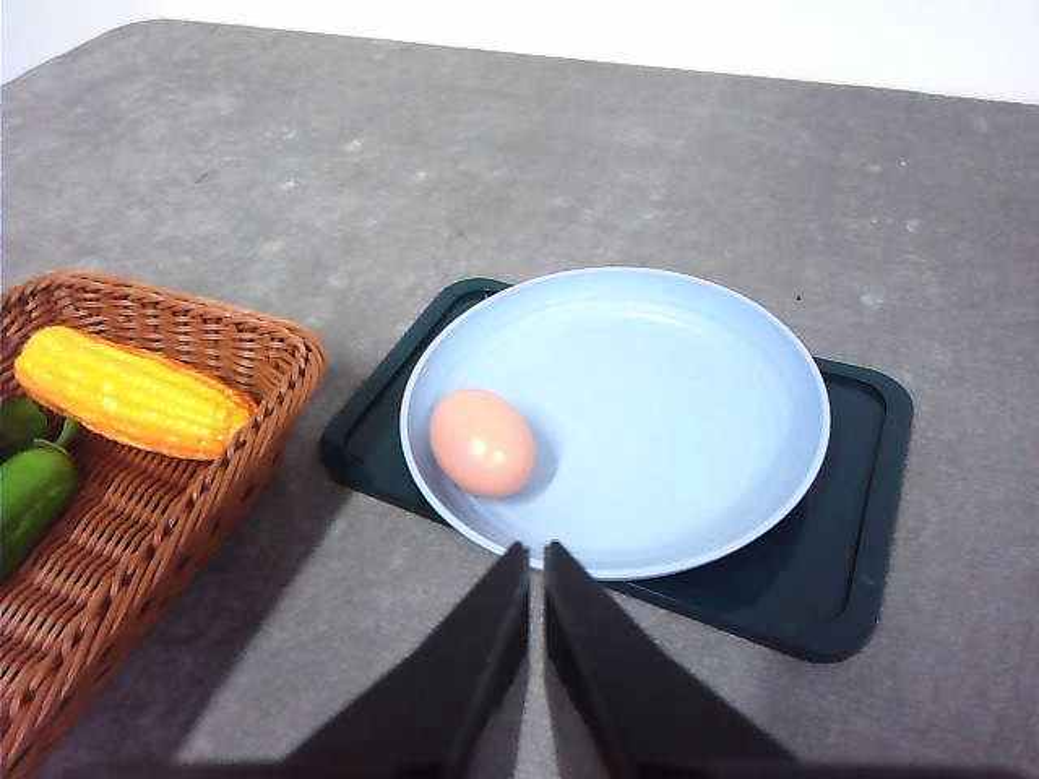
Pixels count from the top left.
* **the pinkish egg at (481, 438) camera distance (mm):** 321
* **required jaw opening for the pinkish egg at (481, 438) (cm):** 5.4
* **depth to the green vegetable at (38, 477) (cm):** 32.6
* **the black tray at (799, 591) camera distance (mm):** 303
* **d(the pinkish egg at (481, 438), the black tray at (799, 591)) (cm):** 14.7
